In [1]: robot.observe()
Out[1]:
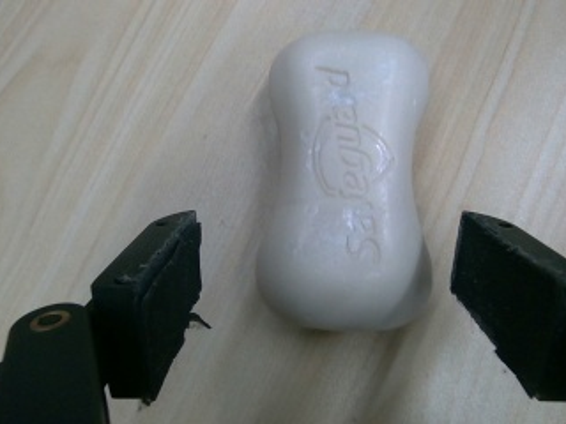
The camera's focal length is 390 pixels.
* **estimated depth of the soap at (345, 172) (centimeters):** 10.6
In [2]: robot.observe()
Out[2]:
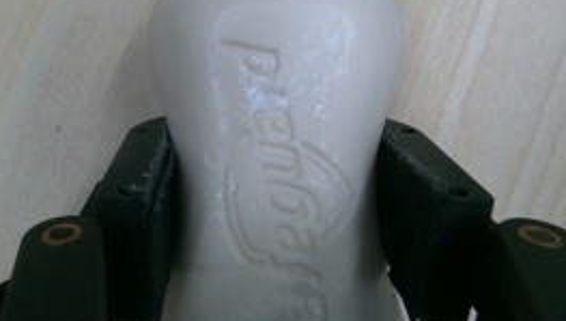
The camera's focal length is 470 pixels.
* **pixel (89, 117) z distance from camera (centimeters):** 11.3
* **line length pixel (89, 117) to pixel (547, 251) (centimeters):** 9.8
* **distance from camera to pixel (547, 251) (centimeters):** 6.8
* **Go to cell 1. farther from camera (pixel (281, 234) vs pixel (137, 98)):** pixel (137, 98)
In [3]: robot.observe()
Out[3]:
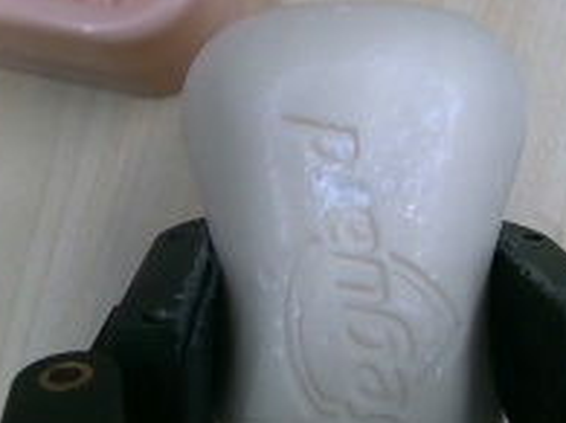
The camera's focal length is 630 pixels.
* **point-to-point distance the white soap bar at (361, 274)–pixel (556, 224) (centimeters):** 9.5
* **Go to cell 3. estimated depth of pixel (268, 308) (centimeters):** 7.4
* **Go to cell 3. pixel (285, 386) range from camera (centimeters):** 7.2
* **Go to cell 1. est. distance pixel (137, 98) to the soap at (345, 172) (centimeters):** 9.5
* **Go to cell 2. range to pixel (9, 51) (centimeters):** 11.1
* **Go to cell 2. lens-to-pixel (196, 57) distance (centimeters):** 7.5
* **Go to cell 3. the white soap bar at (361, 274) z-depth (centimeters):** 7.3
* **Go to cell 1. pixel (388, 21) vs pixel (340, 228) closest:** pixel (340, 228)
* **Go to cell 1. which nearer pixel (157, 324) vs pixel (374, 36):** pixel (157, 324)
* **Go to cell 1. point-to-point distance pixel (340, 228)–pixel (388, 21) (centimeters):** 9.2
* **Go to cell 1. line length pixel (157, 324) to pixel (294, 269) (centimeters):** 4.2
